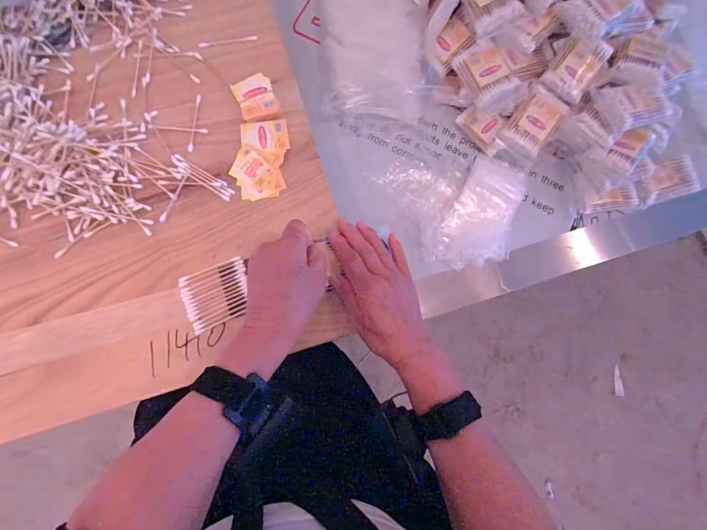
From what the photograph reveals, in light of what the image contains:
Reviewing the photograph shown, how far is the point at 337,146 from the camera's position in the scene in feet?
1.480

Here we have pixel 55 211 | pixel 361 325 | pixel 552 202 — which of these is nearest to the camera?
pixel 361 325

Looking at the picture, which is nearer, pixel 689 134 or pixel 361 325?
pixel 361 325

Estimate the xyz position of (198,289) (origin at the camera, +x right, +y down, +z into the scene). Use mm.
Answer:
(-171, 27, 366)

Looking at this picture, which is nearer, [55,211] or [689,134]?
[55,211]

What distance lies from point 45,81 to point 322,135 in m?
0.326

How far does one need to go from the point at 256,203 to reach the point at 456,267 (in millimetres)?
259

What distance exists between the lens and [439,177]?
44.6cm

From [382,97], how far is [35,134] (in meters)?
0.398

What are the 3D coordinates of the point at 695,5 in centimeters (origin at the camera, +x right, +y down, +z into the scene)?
(53.1, -40.4, 51.5)

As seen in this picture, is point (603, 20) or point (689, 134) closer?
point (603, 20)

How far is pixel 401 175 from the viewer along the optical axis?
452 millimetres

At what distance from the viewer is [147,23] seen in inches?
15.82

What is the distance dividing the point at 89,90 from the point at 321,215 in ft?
1.036

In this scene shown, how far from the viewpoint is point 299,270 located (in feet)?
0.950

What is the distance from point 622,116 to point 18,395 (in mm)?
741

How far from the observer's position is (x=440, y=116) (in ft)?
1.526

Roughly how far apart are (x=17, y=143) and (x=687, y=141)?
852mm

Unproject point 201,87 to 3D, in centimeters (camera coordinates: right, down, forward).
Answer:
(-18.5, -21.6, 40.2)

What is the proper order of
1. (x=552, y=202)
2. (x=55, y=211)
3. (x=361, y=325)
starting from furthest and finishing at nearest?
1. (x=552, y=202)
2. (x=55, y=211)
3. (x=361, y=325)

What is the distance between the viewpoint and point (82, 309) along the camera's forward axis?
36.5 cm

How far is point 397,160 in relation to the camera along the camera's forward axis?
45.5 centimetres

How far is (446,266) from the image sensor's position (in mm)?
428
